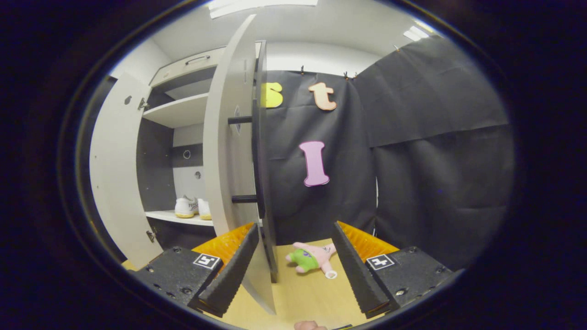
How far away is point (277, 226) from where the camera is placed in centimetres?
87.9

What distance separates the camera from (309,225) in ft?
2.910

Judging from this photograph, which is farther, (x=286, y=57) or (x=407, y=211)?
(x=286, y=57)

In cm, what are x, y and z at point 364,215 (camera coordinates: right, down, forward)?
(49.5, 37.3, 88.5)

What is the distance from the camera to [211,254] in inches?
2.95

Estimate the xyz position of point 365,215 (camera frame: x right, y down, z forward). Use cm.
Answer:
(50.6, 37.8, 88.4)

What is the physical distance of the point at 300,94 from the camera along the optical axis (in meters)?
0.941

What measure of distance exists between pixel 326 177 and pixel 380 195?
0.405m

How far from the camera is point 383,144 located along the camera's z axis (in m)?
0.781

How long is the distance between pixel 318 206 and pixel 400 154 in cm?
62.6

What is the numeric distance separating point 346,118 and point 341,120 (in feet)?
0.144

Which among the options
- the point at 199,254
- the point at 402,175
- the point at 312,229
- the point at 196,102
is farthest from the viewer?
the point at 312,229

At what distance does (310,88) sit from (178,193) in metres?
1.147

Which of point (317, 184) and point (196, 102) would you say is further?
point (317, 184)

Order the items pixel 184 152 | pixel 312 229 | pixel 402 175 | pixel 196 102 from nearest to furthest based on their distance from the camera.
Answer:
pixel 196 102, pixel 184 152, pixel 402 175, pixel 312 229

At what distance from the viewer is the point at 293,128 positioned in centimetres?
92.3

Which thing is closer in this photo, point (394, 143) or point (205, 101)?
point (205, 101)

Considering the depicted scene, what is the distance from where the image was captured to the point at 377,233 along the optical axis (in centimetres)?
83.7

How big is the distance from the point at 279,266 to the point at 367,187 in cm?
76.5

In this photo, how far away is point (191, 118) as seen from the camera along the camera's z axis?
0.499 m

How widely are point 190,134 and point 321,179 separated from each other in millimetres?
813

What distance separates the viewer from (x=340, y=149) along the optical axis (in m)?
0.925

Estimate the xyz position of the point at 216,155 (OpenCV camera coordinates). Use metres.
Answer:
(-0.065, -0.012, 0.111)
